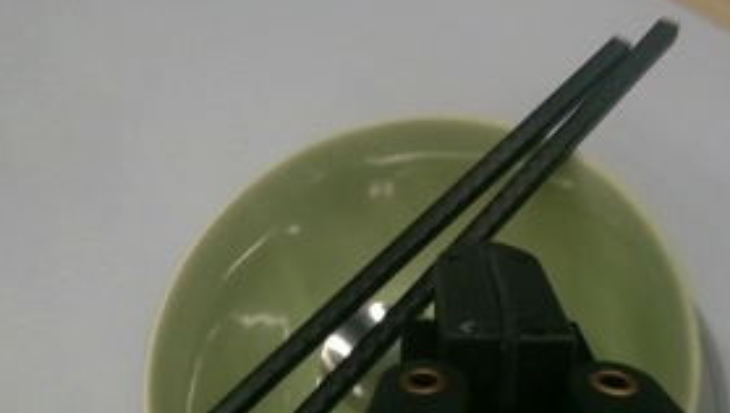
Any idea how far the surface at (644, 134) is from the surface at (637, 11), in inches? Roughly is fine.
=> 3 inches.
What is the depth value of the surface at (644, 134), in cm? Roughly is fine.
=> 23 centimeters.
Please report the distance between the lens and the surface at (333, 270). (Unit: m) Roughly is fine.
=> 0.18 meters.
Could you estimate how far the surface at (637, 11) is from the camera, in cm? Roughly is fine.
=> 27 centimeters.
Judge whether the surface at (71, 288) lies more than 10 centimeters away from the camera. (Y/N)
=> Y.
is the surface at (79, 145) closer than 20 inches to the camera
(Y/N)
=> Y.
